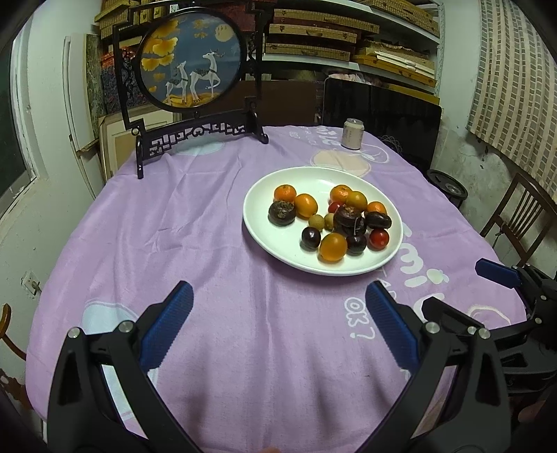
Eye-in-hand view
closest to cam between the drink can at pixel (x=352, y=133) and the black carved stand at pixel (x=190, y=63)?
black carved stand
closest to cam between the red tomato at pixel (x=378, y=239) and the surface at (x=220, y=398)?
surface at (x=220, y=398)
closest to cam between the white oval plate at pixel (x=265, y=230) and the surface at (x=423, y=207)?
white oval plate at pixel (x=265, y=230)
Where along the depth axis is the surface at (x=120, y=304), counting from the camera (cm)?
20.3
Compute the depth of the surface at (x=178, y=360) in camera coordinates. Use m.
0.170
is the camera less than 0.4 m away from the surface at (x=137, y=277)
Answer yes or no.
yes
